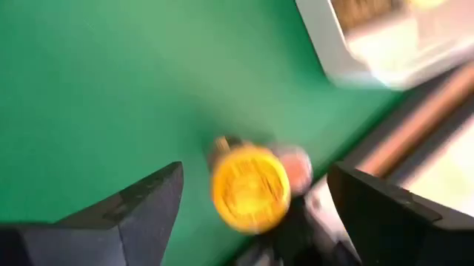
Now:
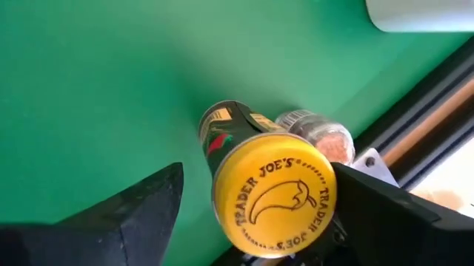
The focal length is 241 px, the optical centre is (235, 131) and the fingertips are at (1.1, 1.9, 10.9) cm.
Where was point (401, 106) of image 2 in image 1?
[353, 148]
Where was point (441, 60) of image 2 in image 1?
[380, 116]
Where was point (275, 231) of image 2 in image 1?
[249, 210]
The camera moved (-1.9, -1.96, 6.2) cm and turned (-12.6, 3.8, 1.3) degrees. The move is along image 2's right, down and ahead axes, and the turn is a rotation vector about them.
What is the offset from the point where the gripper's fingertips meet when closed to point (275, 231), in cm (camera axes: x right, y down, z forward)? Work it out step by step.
In image 1: (249, 210)
Lens distortion: small
Without the rotation = (249, 210) rotated by (12.6, -3.8, -1.3) degrees = (234, 154)
Disparity in y = 154 - 231 = -77 px
Pixels from centre = 154 - 131 = 23 px
Depth = (focal length * move down - pixels from centre * move ahead) / disparity = (241 * (-1.96) - 23 * 6.2) / (-77) = (-472.36 - 142.6) / (-77) = -614.96 / (-77) = 8.0 cm
Right of the camera = (x - centre x) * depth / focal length = (275 - 235) * 8.0 / 241 = 1.3 cm
Down from the camera = (y - centre y) * depth / focal length = (231 - 131) * 8.0 / 241 = 3.3 cm
From the fingertips = (right, down, depth) - fingertips = (1.3, 3.3, 8.0) - (1.1, 1.9, 10.9) = (0.2, 1.4, -2.9) cm
Would the fingertips close on that exact spot? maybe
